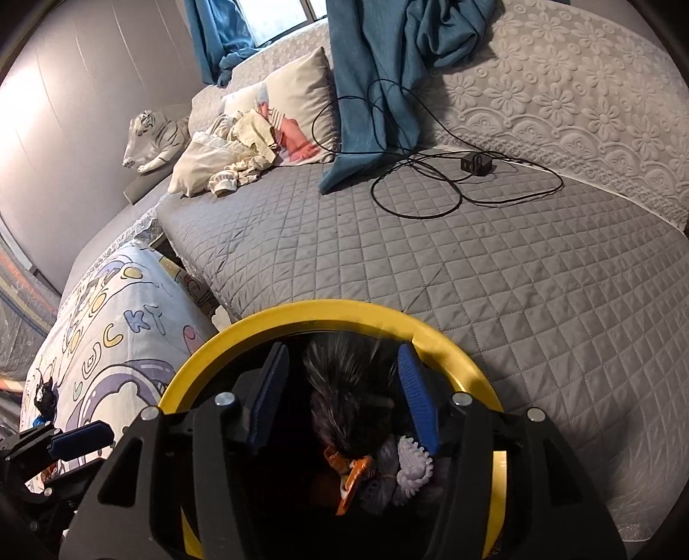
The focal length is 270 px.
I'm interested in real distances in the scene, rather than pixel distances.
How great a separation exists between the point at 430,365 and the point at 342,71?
2.496ft

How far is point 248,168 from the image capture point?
0.774m

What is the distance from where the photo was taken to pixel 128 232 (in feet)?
3.461

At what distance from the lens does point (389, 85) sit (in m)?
0.530

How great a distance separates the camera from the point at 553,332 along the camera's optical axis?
0.750ft

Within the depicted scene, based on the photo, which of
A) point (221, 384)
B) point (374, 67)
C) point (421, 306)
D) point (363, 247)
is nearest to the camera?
point (221, 384)

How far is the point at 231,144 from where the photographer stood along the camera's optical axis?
792 millimetres

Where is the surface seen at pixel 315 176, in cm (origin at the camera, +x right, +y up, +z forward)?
(-7.8, 27.6, 66.7)

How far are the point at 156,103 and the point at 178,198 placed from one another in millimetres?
1455

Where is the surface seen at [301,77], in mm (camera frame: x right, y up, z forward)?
(-127, 605, 614)

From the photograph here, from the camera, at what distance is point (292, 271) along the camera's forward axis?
0.409 meters

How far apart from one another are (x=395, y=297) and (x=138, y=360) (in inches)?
13.52

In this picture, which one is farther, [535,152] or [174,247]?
[174,247]

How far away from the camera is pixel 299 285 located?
38.6cm

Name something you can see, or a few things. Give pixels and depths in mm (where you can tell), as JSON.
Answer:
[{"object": "black plastic wad", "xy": [348, 397]}, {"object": "black cable", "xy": [431, 180]}, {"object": "grey quilted bed", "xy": [431, 258], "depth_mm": 359}]

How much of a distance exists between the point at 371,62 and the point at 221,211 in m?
0.605

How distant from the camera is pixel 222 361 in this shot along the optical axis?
0.211 metres

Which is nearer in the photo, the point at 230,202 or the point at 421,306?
the point at 421,306
